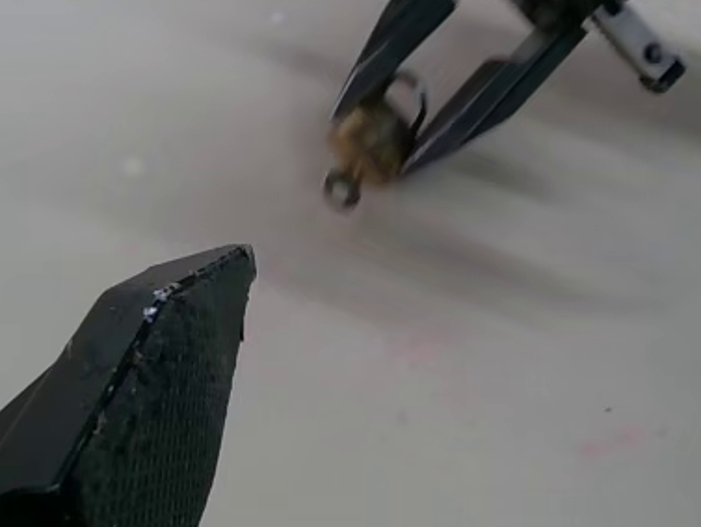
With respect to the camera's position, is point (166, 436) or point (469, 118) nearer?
point (166, 436)

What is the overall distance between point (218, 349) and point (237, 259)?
0.01 metres

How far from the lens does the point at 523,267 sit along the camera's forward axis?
21.2cm

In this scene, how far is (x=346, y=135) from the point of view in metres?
0.21

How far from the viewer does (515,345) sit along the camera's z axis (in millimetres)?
196

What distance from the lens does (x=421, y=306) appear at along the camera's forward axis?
0.20 meters

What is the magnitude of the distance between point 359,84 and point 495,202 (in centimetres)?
5.5

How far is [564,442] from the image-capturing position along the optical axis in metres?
0.18

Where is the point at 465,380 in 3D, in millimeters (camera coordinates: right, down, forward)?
(30, 30, 188)

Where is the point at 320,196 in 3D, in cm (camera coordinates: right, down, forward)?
(-0.8, -2.0, 21.6)

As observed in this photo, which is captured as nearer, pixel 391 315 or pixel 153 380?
pixel 153 380

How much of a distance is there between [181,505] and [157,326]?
0.061ft

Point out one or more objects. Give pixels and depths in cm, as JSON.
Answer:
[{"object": "padlock", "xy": [369, 140], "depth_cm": 21.2}]

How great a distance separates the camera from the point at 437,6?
8.05 inches

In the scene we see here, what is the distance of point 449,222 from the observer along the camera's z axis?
217 millimetres

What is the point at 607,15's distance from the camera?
7.53 inches

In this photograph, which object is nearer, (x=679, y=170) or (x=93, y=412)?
(x=93, y=412)

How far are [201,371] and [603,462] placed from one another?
125mm
